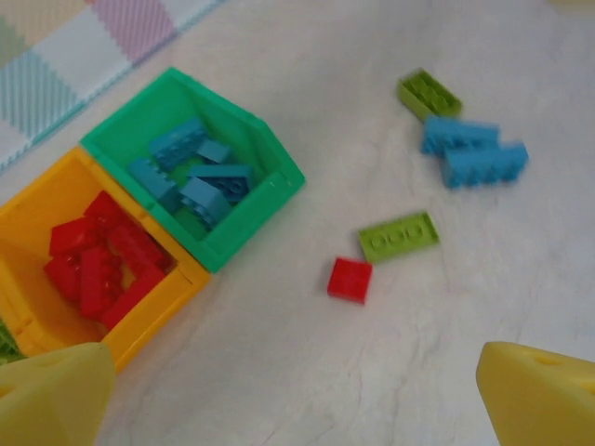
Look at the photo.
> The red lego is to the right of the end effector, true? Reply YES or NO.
YES.
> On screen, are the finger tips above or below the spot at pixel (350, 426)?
Above.
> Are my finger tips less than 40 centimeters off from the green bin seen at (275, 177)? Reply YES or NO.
YES.
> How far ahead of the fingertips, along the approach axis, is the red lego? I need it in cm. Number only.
18.0
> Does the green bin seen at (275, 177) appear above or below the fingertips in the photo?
Above.
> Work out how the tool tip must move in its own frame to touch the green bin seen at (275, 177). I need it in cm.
left 1.5, down 3.3, forward 24.3
